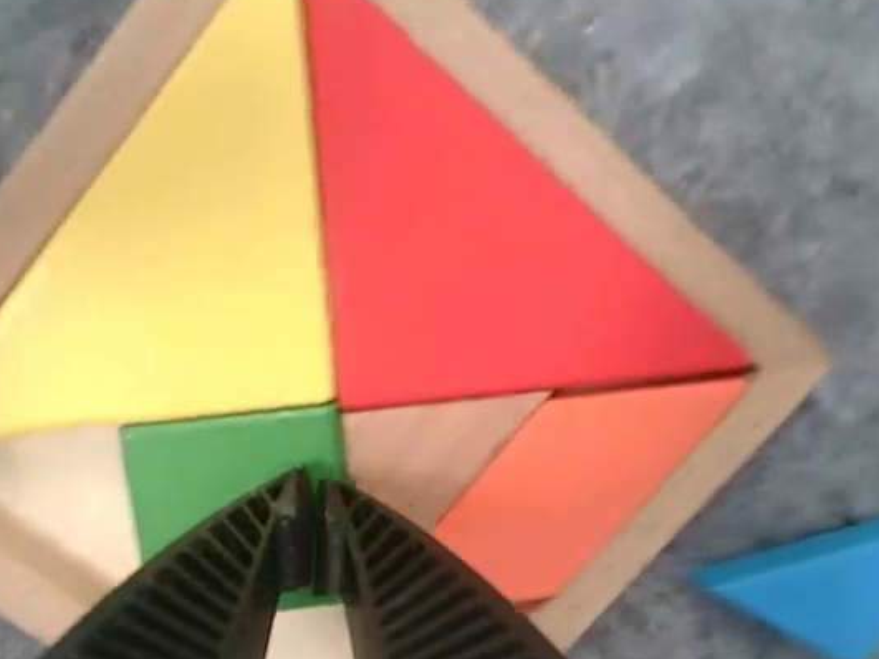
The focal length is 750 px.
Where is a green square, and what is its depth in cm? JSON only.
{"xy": [216, 474], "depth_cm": 12.2}
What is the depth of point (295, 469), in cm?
11.9
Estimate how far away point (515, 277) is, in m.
0.12
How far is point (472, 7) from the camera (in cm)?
10.7
